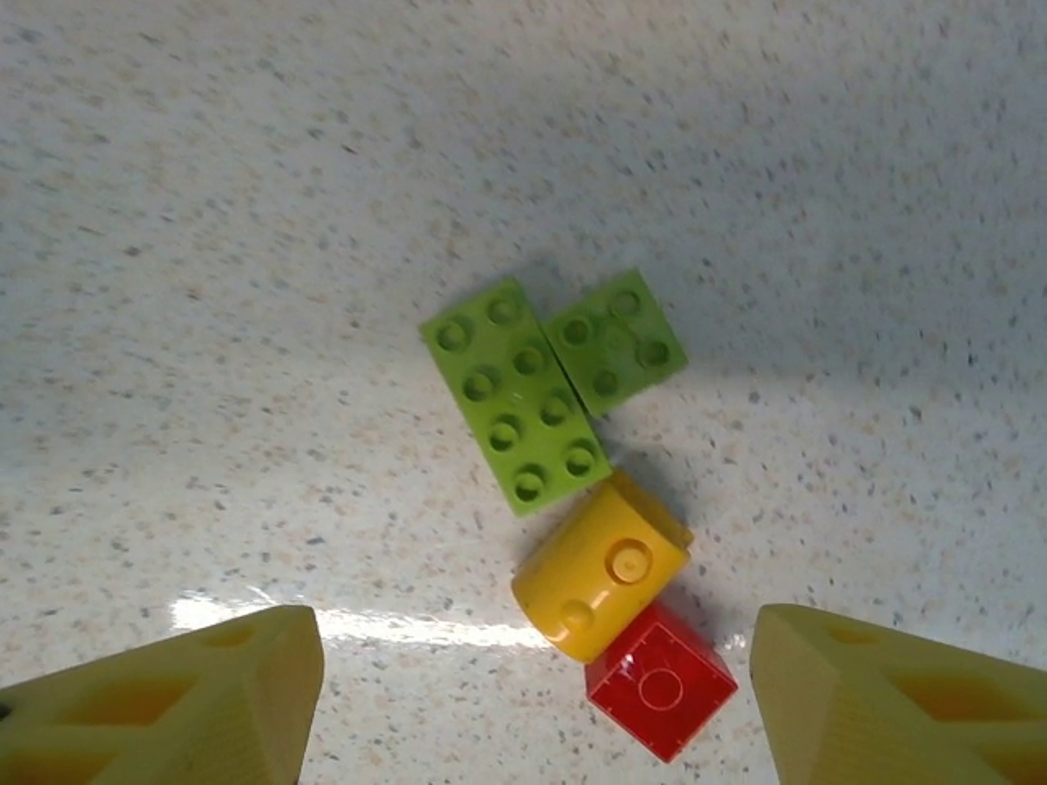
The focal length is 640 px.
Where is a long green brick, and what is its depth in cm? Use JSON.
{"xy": [509, 416], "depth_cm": 18.4}
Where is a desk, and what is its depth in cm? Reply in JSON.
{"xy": [198, 244], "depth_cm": 20.4}
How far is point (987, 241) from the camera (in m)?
0.193
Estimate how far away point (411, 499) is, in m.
0.207
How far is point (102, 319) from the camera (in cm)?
20.7
